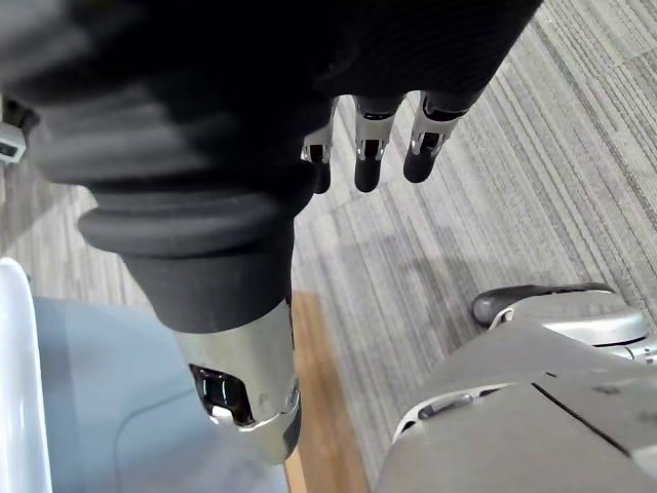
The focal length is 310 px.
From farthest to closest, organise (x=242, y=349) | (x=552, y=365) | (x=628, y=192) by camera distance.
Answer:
(x=628, y=192)
(x=552, y=365)
(x=242, y=349)

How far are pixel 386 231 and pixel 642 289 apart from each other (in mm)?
388

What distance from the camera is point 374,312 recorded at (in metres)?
0.600

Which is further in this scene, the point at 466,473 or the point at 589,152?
the point at 589,152

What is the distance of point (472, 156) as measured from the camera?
56.5 cm

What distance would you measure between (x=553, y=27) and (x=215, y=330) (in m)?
0.766

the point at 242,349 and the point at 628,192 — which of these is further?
the point at 628,192

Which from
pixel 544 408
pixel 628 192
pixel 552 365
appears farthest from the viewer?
pixel 628 192

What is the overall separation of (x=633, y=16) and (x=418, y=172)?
665 millimetres

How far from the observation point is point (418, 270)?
1.896 feet

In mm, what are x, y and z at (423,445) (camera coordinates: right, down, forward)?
(44, 80, 135)

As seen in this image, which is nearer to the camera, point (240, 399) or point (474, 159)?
point (240, 399)

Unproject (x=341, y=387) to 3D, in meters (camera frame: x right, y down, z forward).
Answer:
(0.038, 0.248, 0.604)

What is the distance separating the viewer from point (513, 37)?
6.4cm

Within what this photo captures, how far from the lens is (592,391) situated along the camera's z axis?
13.6 cm

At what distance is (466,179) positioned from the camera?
56.5 cm

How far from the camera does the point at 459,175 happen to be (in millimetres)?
570

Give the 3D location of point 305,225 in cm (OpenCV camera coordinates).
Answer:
(-3.5, -7.5, 68.7)

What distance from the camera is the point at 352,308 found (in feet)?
2.026

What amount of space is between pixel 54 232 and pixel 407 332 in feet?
4.032

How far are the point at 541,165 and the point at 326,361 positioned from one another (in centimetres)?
51.6

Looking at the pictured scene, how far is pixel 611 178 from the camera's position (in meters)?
0.481

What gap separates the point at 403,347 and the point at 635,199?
1.387 ft
